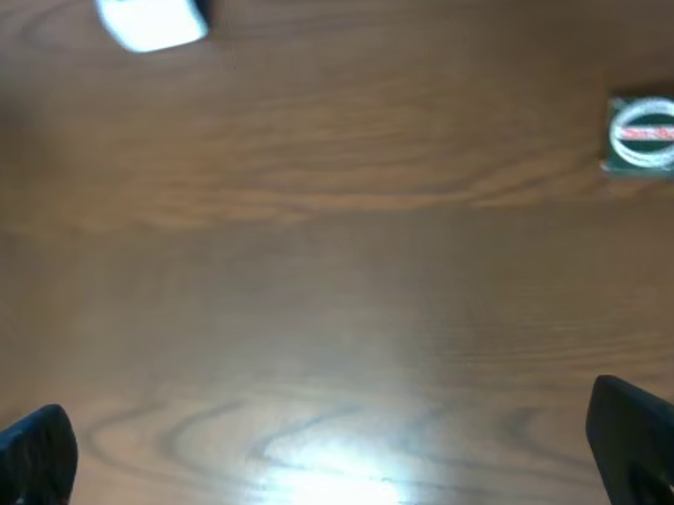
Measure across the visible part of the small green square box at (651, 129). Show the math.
True size ≈ 6.4 cm
Opposite edges: (651, 98), (651, 175)
Size in pixels = 175 - 98 = 77 px
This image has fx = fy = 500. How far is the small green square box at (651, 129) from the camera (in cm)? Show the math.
Distance from the camera = focal length · true size / size in pixels = 500 · 6.4 / 77 = 41.6 cm
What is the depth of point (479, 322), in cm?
45.3
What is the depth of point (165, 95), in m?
0.549
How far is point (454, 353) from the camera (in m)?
0.455
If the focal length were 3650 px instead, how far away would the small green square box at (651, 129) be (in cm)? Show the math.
Distance from the camera = focal length · true size / size in pixels = 3650 · 6.4 / 77 = 303.4 cm
